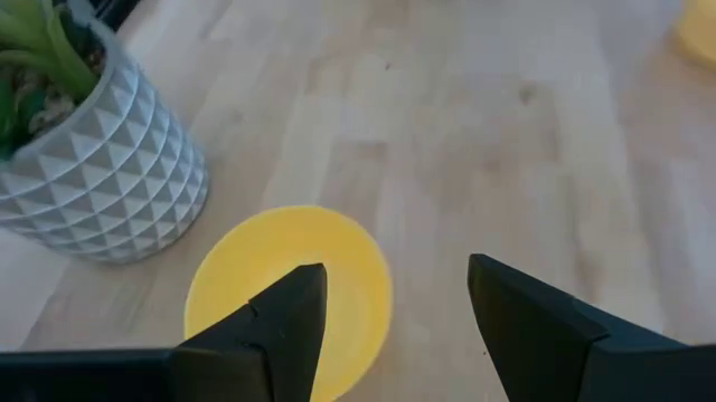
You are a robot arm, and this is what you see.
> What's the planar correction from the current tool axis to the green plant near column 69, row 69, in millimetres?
Left 162 millimetres; up 58 millimetres.
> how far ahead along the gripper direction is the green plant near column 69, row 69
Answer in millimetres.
103 millimetres.
